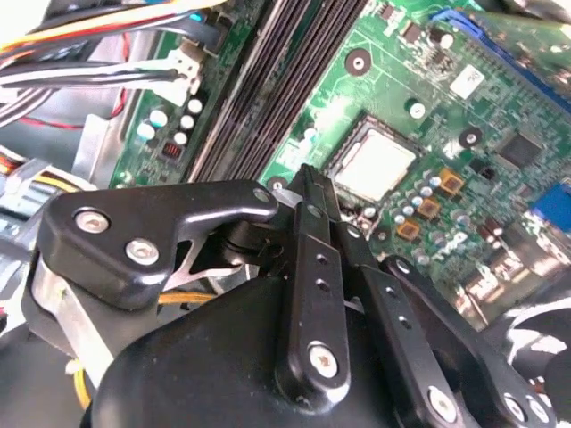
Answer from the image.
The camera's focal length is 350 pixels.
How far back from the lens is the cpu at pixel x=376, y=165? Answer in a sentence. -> Measured from the camera, the cpu at pixel x=376, y=165 is 18.4 centimeters away.
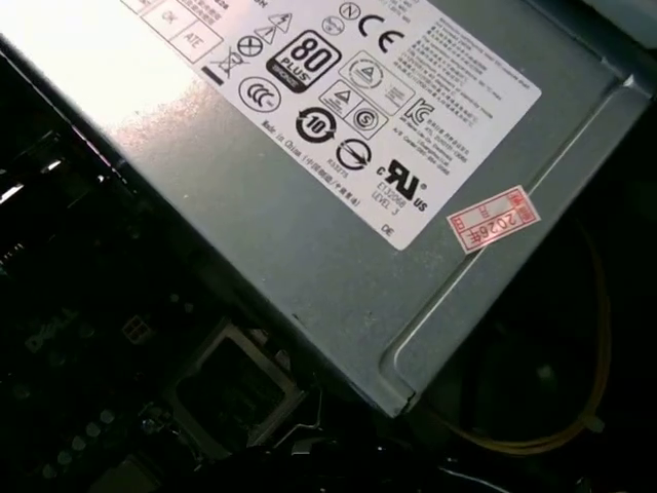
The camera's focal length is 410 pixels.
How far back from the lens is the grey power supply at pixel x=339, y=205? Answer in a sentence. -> Measured from the camera, the grey power supply at pixel x=339, y=205 is 6.6 centimeters away.
